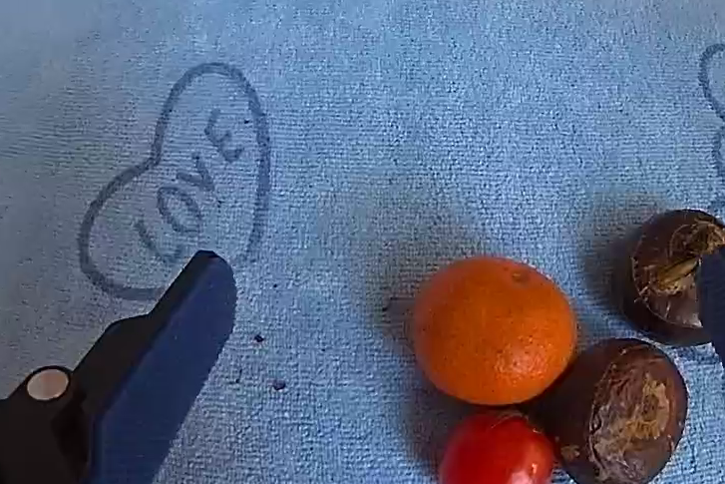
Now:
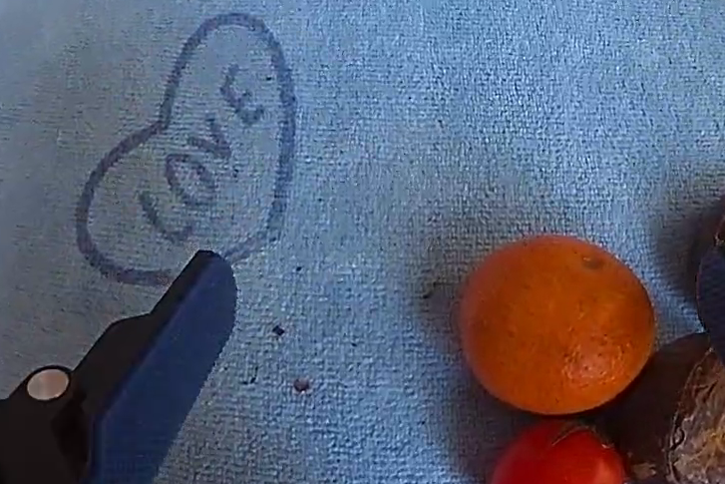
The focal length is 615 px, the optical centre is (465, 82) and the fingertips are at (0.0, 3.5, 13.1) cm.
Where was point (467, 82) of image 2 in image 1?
[418, 125]
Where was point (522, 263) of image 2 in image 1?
[461, 278]
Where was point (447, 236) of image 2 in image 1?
[401, 257]
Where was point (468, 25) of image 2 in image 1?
[419, 75]
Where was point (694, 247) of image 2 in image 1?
[617, 268]
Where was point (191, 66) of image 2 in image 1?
[178, 109]
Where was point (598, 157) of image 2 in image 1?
[533, 190]
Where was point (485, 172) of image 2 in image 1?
[433, 203]
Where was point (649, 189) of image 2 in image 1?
[577, 217]
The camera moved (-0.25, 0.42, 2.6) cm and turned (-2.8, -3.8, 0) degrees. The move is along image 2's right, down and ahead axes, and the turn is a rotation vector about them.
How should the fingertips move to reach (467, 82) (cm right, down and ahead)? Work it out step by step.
Match in image 1: (418, 125)
Lens distortion: small
Without the rotation = (418, 125) rotated by (2.8, 3.8, 0) degrees = (459, 95)
Disparity in y = 95 - 82 = 13 px
Pixels from centre = 95 - 82 = 13 px
Depth = (focal length * move down - pixels from centre * move ahead) / disparity = (615 * 0.42 - 13 * 2.6) / 13 = (258.3 - 33.8) / 13 = 224.5 / 13 = 17.3 cm
Right of the camera = (x - centre x) * depth / focal length = (467 - 465) * 17.3 / 615 = 0.1 cm
Down from the camera = (y - centre y) * depth / focal length = (82 - 82) * 17.3 / 615 = 0.0 cm
Offset = (right, down, depth) - fingertips = (0.1, 0.0, 17.3) - (0.0, 3.5, 13.1) = (0.1, -3.5, 4.2) cm
Between the fingers? no
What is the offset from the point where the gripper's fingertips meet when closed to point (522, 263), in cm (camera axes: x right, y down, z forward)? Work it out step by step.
Match in image 1: (461, 278)
Lens distortion: too large to triangulate
Depth ~ 11.6 cm
Right of the camera = (x - centre x) * depth / focal length = (522 - 465) * 11.6 / 615 = 1.1 cm
Down from the camera = (y - centre y) * depth / focal length = (263 - 82) * 11.6 / 615 = 3.4 cm
Offset = (right, down, depth) - fingertips = (1.1, 3.4, 11.6) - (0.0, 3.5, 13.1) = (1.1, -0.1, -1.5) cm
Between the fingers? yes
